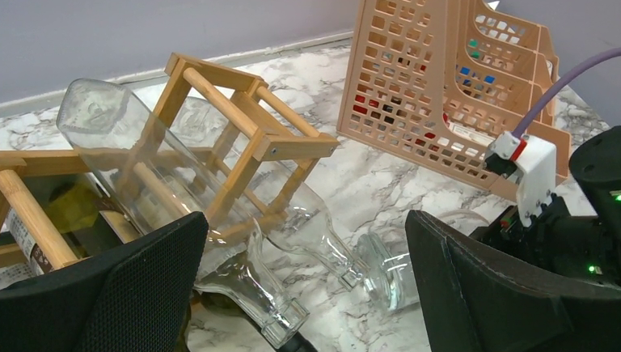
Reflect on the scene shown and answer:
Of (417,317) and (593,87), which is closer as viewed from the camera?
(417,317)

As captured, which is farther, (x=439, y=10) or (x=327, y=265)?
(x=439, y=10)

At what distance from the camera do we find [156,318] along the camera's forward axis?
0.347 ft

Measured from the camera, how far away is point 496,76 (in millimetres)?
549

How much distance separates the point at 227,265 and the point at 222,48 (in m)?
0.512

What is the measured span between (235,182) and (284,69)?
0.414 meters

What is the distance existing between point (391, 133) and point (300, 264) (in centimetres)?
23.4

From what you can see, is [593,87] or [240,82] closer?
[240,82]

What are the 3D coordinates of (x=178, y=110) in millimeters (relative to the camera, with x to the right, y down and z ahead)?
(-123, -61, 331)

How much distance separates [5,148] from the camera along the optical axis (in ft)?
1.731

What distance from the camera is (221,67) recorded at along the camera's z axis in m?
0.351

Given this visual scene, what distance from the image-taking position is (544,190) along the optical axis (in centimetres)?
30.1

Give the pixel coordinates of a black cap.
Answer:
[296,349]

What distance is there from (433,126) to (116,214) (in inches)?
15.47

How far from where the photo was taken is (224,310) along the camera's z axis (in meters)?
0.349

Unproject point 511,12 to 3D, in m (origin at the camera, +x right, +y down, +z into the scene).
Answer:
(0.464, -0.377, 0.784)

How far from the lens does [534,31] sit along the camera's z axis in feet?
2.012

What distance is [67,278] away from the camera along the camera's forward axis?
0.260 ft
